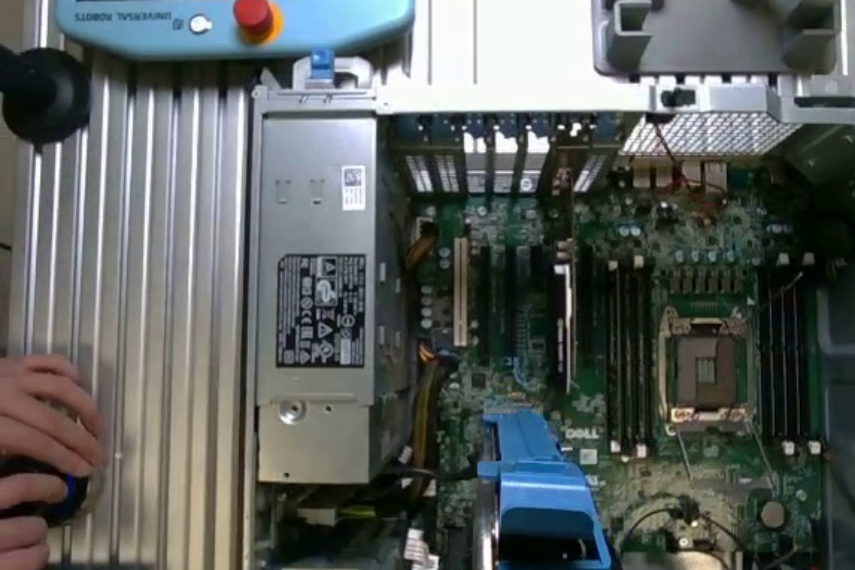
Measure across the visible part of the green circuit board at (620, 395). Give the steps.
True size ~ 28.9 cm
Edges: (606, 192), (631, 548)
Size in the image = sqrt((631 - 606)**2 + (548 - 192)**2) = 357 px
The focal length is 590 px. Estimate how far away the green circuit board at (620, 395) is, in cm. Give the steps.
Depth = focal length * true size / size in the image = 590 * 28.9 / 357 = 47.8 cm
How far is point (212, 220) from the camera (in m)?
0.51
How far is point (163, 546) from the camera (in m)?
0.50
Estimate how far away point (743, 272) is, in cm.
47.9
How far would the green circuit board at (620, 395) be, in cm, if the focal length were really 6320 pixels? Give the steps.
Depth = focal length * true size / size in the image = 6320 * 28.9 / 357 = 511.6 cm
